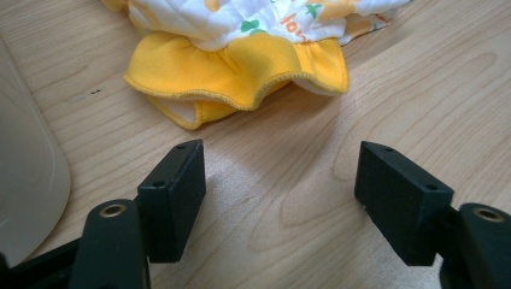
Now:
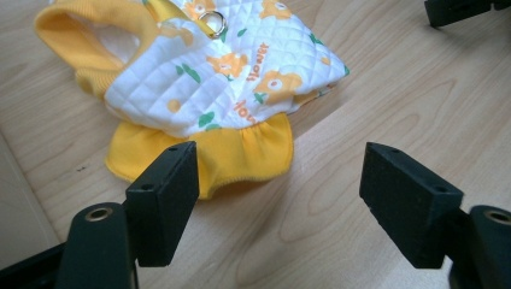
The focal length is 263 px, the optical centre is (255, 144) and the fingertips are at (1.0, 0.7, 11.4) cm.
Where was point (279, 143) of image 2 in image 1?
[331, 69]
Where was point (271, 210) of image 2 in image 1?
[322, 144]
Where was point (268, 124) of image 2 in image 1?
[319, 47]
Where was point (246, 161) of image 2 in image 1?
[300, 67]
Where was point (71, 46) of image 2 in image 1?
out of view
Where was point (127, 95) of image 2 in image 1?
out of view
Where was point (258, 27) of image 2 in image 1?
out of view
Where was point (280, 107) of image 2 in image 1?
[332, 31]
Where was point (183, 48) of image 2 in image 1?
out of view
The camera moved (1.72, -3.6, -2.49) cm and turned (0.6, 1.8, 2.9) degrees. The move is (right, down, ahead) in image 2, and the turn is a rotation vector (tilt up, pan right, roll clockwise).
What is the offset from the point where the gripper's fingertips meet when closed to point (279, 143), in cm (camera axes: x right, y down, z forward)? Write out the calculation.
In image 1: (331, 69)
Lens distortion: small
Without the rotation = (331, 69) rotated by (-0.6, -1.8, -2.9) degrees = (318, 69)
Shift in y = 69 - 143 = -74 px
Pixels from centre = 69 - 144 = -75 px
Depth = (focal length * move down - pixels from centre * move ahead) / shift = (263 * (-3.6) - (-75) * (-2.49)) / (-74) = (-946.8 - 186.75) / (-74) = -1133.55 / (-74) = 15.3 cm
Right of the camera = (x - centre x) * depth / focal length = (279 - 255) * 15.3 / 263 = 1.4 cm
Down from the camera = (y - centre y) * depth / focal length = (143 - 144) * 15.3 / 263 = -0.1 cm
Offset = (right, down, depth) - fingertips = (1.4, -0.1, 15.3) - (1.0, 0.7, 11.4) = (0.4, -0.8, 3.9) cm
Would closing now pinch that exact spot? no
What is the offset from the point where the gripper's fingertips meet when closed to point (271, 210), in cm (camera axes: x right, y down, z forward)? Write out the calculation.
In image 1: (322, 144)
Lens distortion: small
Without the rotation = (322, 144) rotated by (-0.6, -1.8, -2.9) degrees = (313, 144)
Shift in y = 144 - 210 = -66 px
Pixels from centre = 144 - 144 = 0 px
Depth = (focal length * move down - pixels from centre * move ahead) / shift = (263 * (-3.6) - 0 * (-2.49)) / (-66) = (-946.8 - 0) / (-66) = -946.8 / (-66) = 14.3 cm
Right of the camera = (x - centre x) * depth / focal length = (271 - 255) * 14.3 / 263 = 0.9 cm
Down from the camera = (y - centre y) * depth / focal length = (210 - 144) * 14.3 / 263 = 3.6 cm
Offset = (right, down, depth) - fingertips = (0.9, 3.6, 14.3) - (1.0, 0.7, 11.4) = (-0.1, 2.9, 2.9) cm
Would closing now pinch that exact spot? no
